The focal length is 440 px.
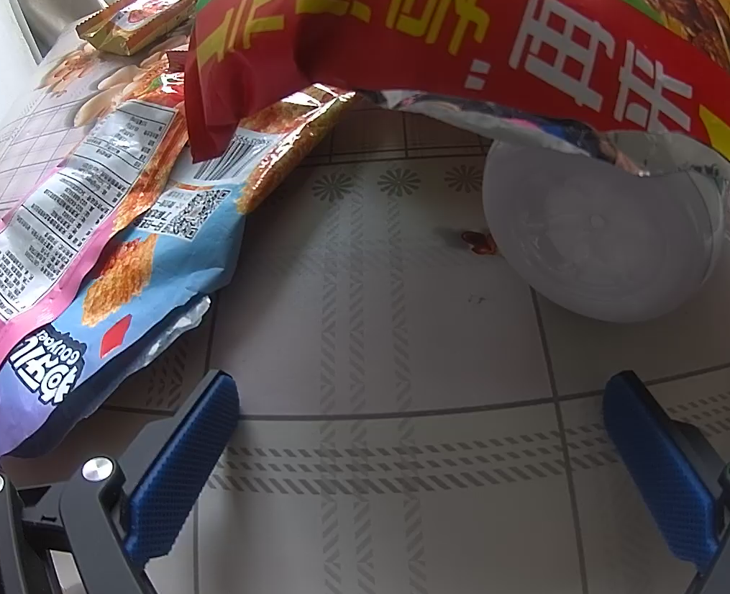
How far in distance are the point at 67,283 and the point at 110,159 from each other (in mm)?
59

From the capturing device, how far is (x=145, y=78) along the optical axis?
20.2 cm

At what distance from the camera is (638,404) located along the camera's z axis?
8.3 centimetres

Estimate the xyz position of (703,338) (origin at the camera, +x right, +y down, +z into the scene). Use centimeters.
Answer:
(10.7, 1.6, 11.1)

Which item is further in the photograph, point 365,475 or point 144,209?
point 144,209

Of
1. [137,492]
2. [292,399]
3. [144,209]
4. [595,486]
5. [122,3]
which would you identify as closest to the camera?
[137,492]

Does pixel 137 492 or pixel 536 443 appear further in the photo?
pixel 536 443

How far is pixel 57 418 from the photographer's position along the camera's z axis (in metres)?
0.101

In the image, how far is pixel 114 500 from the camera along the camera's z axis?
64mm

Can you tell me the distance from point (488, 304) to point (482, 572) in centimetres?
7.6

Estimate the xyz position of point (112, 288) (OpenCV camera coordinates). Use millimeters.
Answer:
(-83, -1, 128)

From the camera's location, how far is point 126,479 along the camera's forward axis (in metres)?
0.070

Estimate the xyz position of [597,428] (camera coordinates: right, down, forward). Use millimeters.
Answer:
(62, 37, 104)

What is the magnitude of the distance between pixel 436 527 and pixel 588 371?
0.197 ft

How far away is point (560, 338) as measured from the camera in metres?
0.119

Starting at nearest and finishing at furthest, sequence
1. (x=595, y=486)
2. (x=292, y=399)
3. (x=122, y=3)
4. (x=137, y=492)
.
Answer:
(x=137, y=492) → (x=595, y=486) → (x=292, y=399) → (x=122, y=3)

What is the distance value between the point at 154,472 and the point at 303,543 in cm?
4.5

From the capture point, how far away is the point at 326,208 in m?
0.154

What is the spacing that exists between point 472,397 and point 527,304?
3.4 cm

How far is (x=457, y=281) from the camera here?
133 millimetres

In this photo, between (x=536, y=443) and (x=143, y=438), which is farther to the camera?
(x=536, y=443)

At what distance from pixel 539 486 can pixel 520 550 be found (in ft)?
0.058

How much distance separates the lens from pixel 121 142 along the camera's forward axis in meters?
0.164
